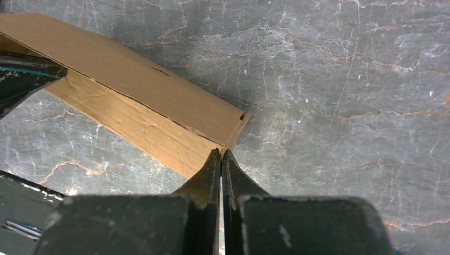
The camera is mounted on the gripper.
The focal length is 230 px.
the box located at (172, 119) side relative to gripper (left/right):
left
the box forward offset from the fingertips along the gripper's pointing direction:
0.015 m
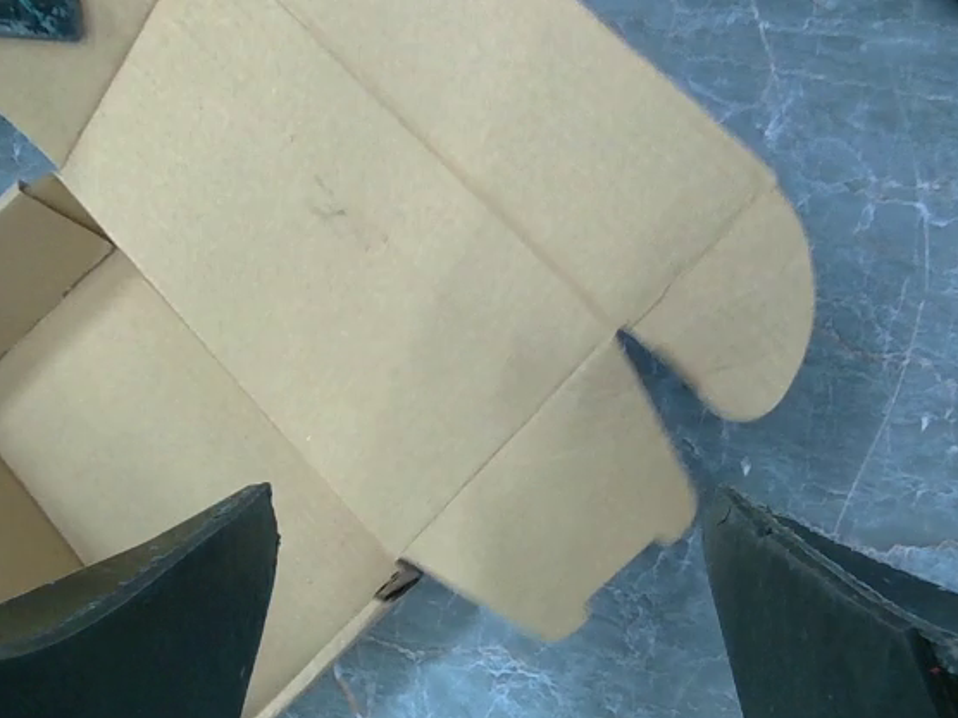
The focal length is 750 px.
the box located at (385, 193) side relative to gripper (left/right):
left
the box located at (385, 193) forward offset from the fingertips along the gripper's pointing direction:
0.092 m
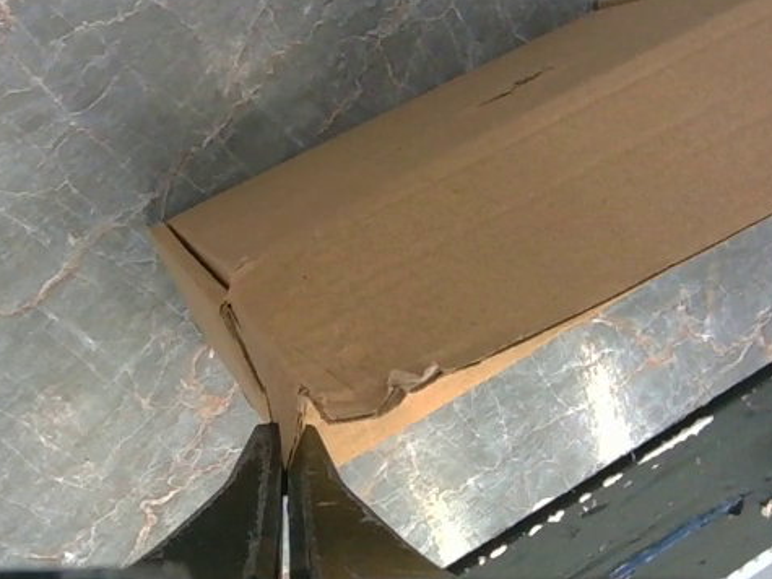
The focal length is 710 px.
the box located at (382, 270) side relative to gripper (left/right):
right
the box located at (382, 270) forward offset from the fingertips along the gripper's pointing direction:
0.025 m
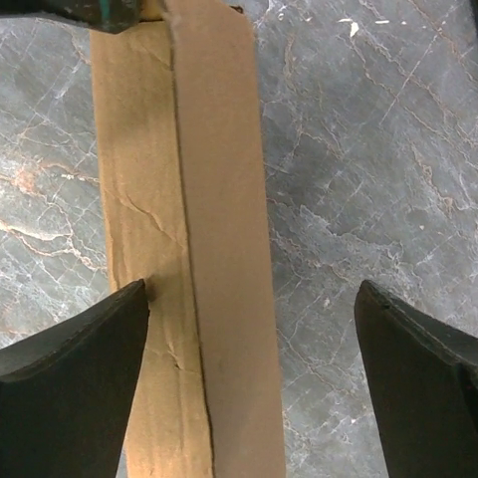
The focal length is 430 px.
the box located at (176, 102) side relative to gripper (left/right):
left
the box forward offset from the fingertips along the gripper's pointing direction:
0.027 m
